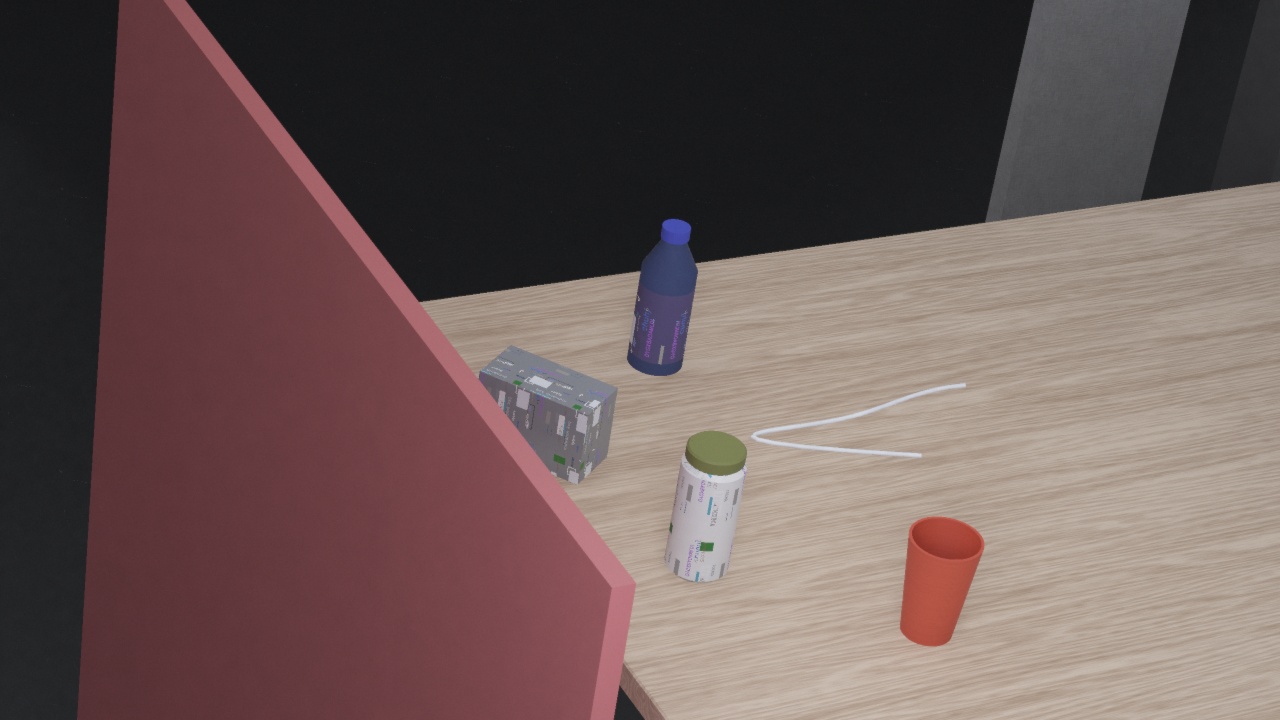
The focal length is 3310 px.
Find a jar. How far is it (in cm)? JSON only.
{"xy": [706, 506], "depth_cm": 312.7}
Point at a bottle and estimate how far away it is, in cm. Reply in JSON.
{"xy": [664, 303], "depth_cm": 344.0}
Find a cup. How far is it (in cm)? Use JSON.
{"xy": [937, 577], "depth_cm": 309.3}
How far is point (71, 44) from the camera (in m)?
5.762
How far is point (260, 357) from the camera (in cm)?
298.0
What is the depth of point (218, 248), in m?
3.039
